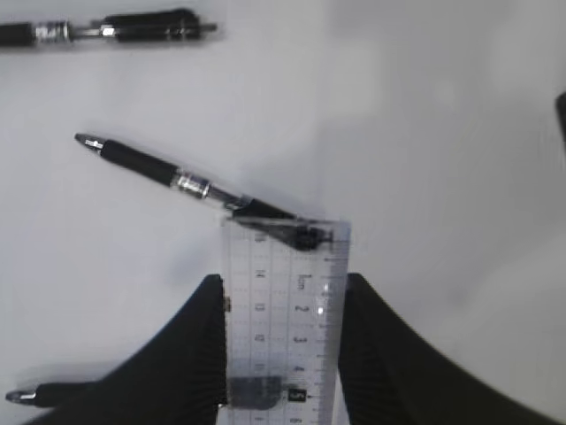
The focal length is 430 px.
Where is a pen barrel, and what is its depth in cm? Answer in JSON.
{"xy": [14, 34], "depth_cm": 22.0}
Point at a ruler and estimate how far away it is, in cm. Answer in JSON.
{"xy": [286, 292], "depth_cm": 10.6}
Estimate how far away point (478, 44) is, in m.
0.24
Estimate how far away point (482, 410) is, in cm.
6.2
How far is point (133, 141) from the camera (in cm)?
23.3
